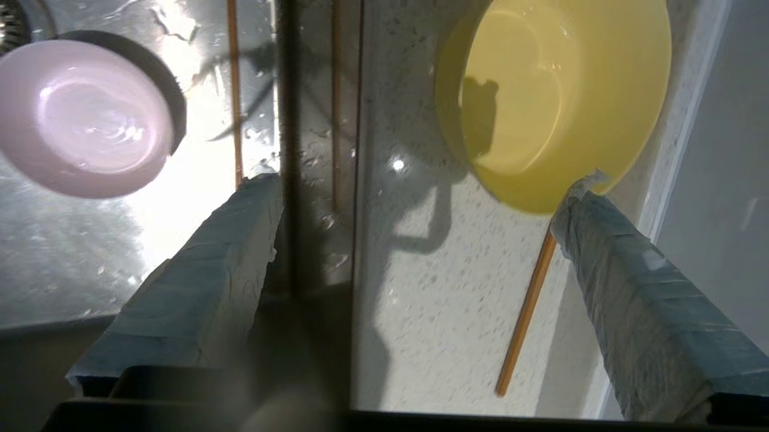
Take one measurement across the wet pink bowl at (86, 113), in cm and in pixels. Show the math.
Real span ≈ 12.7 cm
Endpoints: (86, 43), (86, 197)
Apparent span = 197 − 43 = 154 px
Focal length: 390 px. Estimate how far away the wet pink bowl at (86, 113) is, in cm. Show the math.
Distance = focal length × real span ÷ apparent span = 390 × 12.7 ÷ 154 = 32.2 cm
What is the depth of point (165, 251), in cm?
38.5
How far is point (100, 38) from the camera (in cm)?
32.6
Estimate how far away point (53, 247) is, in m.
0.354
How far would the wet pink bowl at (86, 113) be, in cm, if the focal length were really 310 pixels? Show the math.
Distance = focal length × real span ÷ apparent span = 310 × 12.7 ÷ 154 = 25.6 cm
